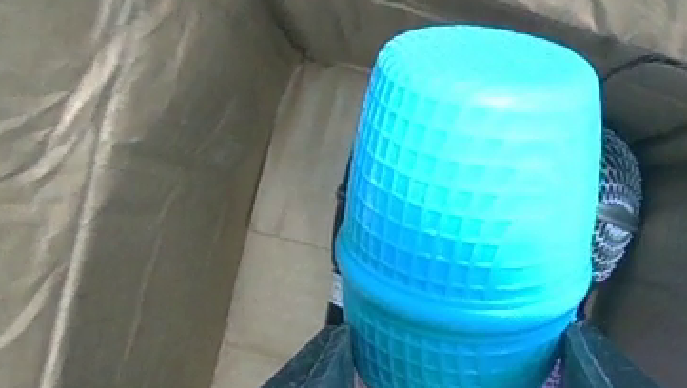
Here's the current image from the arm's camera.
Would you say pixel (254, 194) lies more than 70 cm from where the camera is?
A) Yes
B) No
B)

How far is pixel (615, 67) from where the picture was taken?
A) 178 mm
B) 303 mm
A)

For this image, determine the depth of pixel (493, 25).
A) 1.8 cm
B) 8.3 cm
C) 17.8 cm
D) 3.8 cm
C)

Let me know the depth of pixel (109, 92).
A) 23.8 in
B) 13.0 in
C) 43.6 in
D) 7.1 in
D)

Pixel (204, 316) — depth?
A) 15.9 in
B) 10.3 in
B)

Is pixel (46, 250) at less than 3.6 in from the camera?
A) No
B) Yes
A)

